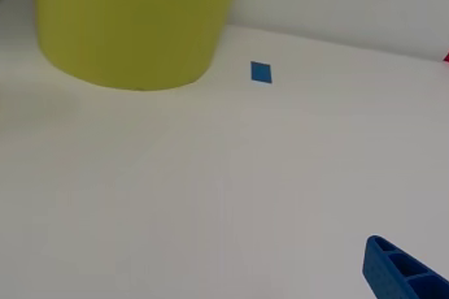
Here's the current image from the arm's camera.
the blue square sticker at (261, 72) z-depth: 47.1 cm
